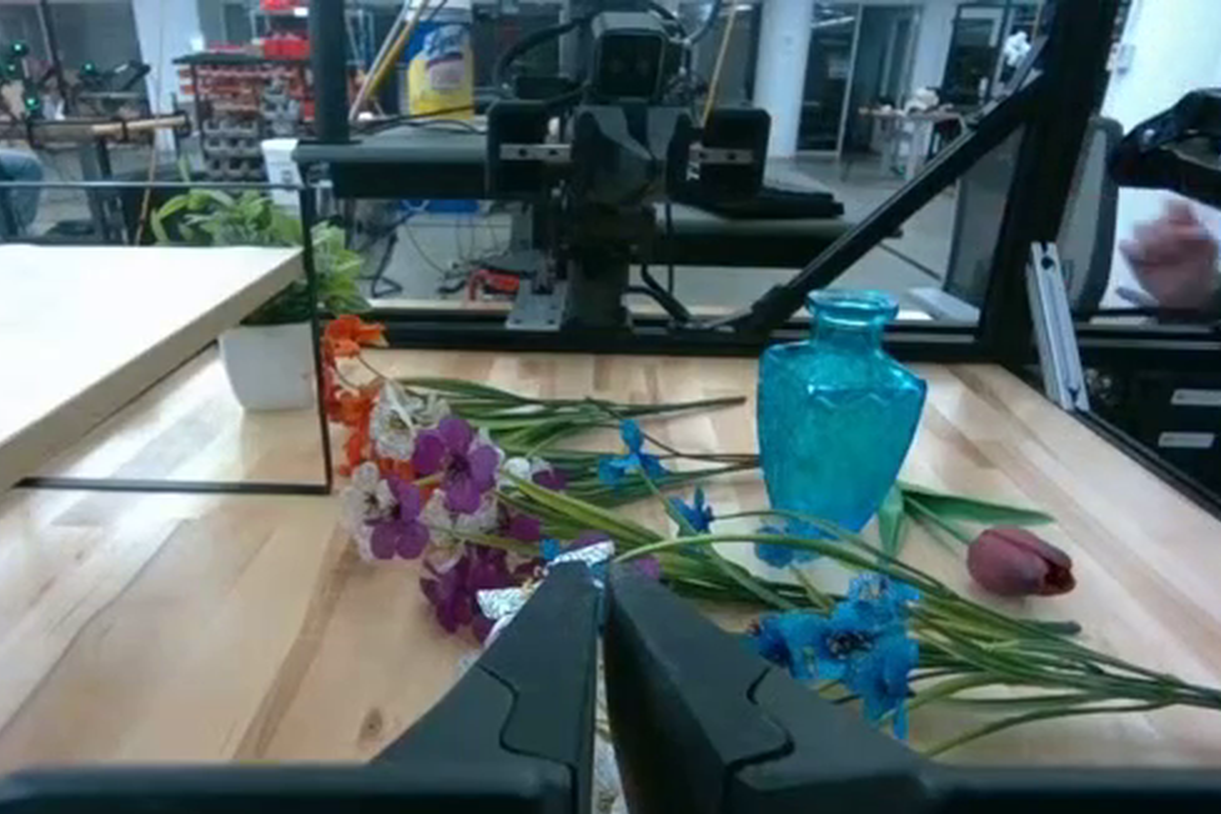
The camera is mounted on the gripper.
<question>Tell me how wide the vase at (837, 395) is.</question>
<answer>8.3 centimeters</answer>
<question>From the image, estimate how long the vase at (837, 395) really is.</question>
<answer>12.1 centimeters</answer>
